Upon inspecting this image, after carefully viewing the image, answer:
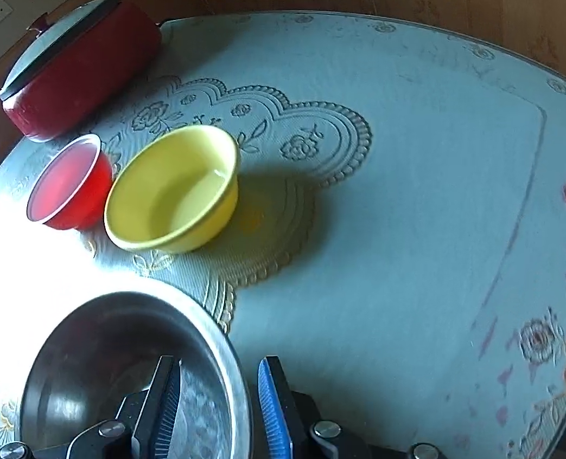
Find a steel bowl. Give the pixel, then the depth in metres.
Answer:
(118, 364), 0.192 metres

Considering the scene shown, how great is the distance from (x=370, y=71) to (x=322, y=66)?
0.176ft

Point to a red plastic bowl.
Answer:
[69, 186]

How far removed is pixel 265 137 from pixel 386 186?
118 millimetres

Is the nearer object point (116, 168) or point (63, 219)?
point (63, 219)

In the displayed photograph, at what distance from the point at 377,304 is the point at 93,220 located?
0.265m

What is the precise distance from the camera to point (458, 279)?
0.178 m

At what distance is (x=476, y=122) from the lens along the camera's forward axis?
0.234 meters

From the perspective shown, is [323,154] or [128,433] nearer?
[128,433]

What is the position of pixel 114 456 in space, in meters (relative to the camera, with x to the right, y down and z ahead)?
(-0.039, 0.054, 0.059)

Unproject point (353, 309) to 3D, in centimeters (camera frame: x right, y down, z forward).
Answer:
(4.2, 4.5, 18.8)

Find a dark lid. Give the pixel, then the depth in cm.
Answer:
(61, 41), 35.2 cm

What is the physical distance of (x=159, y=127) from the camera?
358mm

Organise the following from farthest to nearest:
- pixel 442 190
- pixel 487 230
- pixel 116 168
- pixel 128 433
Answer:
1. pixel 116 168
2. pixel 442 190
3. pixel 487 230
4. pixel 128 433

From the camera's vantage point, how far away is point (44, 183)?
0.301m

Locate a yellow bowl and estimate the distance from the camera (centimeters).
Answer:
(171,191), 27.3 centimeters

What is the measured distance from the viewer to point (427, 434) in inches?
5.46

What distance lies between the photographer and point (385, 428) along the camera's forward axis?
0.482 feet

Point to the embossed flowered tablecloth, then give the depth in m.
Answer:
[416,224], 0.205 m

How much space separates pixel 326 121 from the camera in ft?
0.909

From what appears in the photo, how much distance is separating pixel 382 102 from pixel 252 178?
0.445ft

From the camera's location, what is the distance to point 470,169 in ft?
0.702
